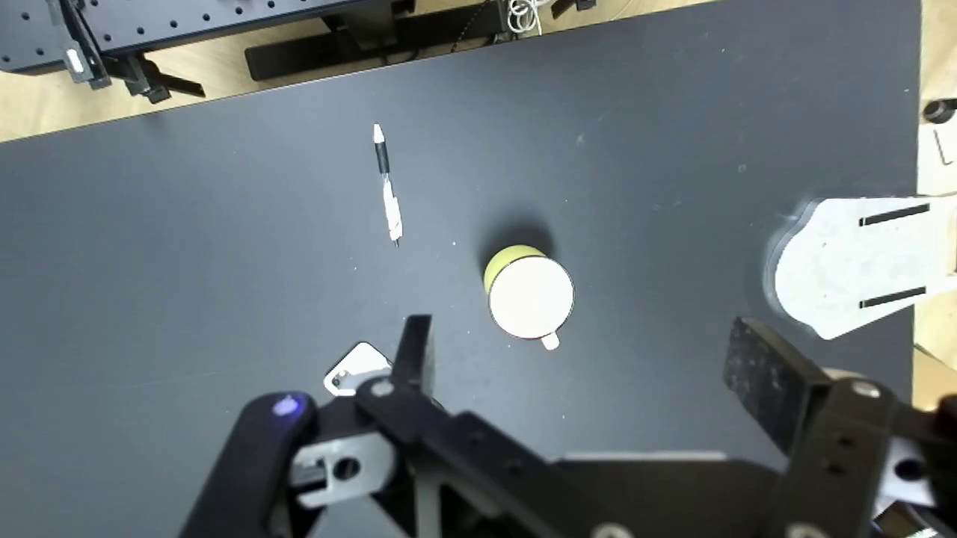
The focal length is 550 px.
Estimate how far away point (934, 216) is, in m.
0.69
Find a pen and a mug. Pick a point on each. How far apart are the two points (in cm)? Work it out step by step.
Pen: at (387, 187), depth ≈ 63.0 cm
Mug: at (530, 297), depth ≈ 59.1 cm
Gap in the image plane ≈ 20.3 cm
Depth gap = 63.0 - 59.1 = 3.9 cm
Straight-line distance = √(gap in the image plane² + depth gap²) = √(20.3² + 3.9²) = 20.7 cm
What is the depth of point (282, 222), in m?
0.63
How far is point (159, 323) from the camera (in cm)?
64.1
